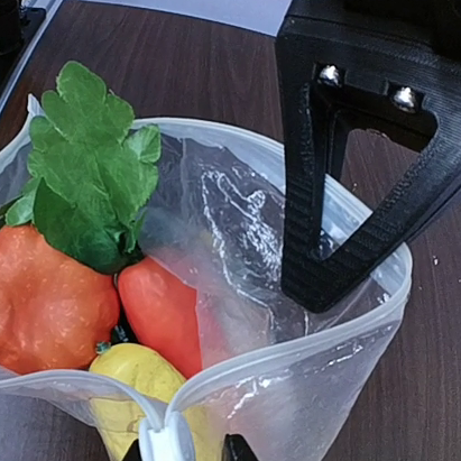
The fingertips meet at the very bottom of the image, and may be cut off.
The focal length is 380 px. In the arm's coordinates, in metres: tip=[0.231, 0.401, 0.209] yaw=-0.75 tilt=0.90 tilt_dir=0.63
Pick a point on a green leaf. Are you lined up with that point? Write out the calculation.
Green leaf: pixel (84, 163)
Going straight down, the gripper lands at: (190, 453)
Gap right in the image ≈ -0.037 m
Gap up in the image ≈ 0.100 m
Image right, in the arm's axes = (cos(yaw), sin(yaw)) = (cos(-0.75), sin(-0.75)) = (0.732, -0.682)
Image up, in the arm's axes = (-sin(yaw), cos(yaw)) = (0.682, 0.732)
Move = gap right × image right + gap up × image up = -0.037 × (0.732, -0.682) + 0.100 × (0.682, 0.732) = (0.041, 0.098) m
Target = tip + move = (0.231, 0.401) + (0.041, 0.098) = (0.272, 0.499) m
Length of the move = √(0.041² + 0.098²) = 0.106 m
Lined up (within 0.02 m)? 0.106 ≥ 0.02, so no
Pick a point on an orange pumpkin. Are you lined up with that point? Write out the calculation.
Orange pumpkin: pixel (27, 303)
Going straight down, the gripper lands at: (190, 453)
Gap right in the image ≈ -0.058 m
Gap up in the image ≈ 0.057 m
Image right, in the arm's axes = (cos(yaw), sin(yaw)) = (cos(-0.75), sin(-0.75)) = (0.732, -0.682)
Image up, in the arm's axes = (-sin(yaw), cos(yaw)) = (0.682, 0.732)
Move = gap right × image right + gap up × image up = -0.058 × (0.732, -0.682) + 0.057 × (0.682, 0.732) = (-0.004, 0.081) m
Target = tip + move = (0.231, 0.401) + (-0.004, 0.081) = (0.227, 0.482) m
Length of the move = √((-0.004)² + 0.081²) = 0.081 m
Lined up (within 0.02 m)? 0.081 ≥ 0.02, so no
